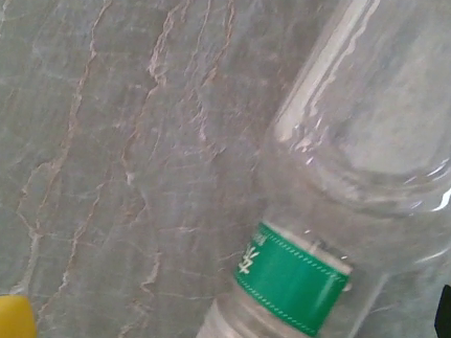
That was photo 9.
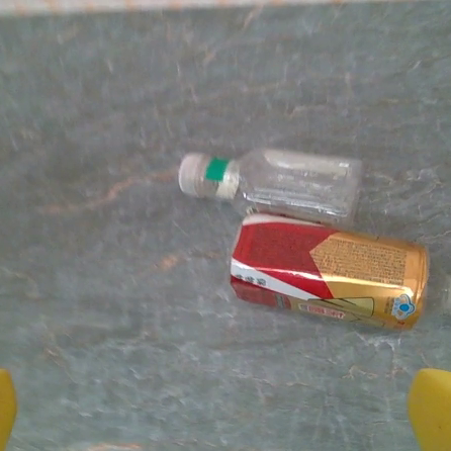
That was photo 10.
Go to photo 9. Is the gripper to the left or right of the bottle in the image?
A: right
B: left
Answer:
B: left
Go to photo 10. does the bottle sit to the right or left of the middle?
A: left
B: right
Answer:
B: right
